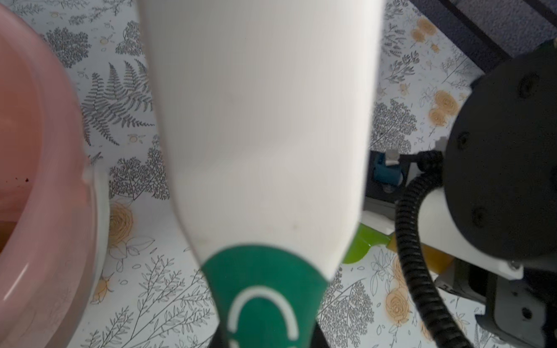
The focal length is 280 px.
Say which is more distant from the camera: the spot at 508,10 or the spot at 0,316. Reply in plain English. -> The farther one is the spot at 508,10.
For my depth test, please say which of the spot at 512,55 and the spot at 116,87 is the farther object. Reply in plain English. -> I'd go with the spot at 512,55.
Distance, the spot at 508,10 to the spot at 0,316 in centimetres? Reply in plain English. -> It's about 74.6cm.
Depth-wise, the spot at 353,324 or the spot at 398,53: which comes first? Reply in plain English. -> The spot at 353,324 is closest.
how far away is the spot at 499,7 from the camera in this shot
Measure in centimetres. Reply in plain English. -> The depth is 53.1cm.
